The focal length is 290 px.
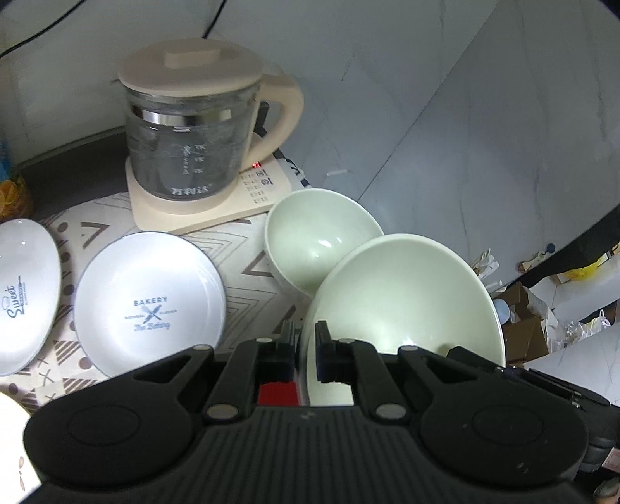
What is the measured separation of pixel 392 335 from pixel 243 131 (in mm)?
247

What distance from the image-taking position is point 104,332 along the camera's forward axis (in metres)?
0.246

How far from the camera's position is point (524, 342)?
798 millimetres

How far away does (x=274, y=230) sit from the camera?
0.331 meters

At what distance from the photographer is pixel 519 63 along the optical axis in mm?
444

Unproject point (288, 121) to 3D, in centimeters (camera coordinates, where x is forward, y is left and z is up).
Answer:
(33.2, 2.3, 16.9)

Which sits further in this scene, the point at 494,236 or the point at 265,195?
the point at 494,236

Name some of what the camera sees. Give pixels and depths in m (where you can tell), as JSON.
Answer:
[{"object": "glass kettle", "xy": [193, 135]}, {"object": "patterned tablecloth", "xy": [248, 248], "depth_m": 0.362}, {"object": "big pale-green bowl", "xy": [403, 298], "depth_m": 0.199}, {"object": "smaller green bowl", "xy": [318, 240], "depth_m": 0.388}]

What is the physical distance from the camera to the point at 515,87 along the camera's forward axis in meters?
0.488

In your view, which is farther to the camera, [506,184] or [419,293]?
[506,184]

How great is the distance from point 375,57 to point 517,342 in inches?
40.43

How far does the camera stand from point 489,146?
62.9 centimetres

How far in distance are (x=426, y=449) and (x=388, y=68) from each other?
688mm

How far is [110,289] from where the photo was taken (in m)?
0.266

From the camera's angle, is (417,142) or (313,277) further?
(417,142)

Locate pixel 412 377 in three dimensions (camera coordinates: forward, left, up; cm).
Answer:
(7.9, -3.2, -3.6)

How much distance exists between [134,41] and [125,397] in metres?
0.400

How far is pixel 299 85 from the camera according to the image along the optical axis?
1.548ft
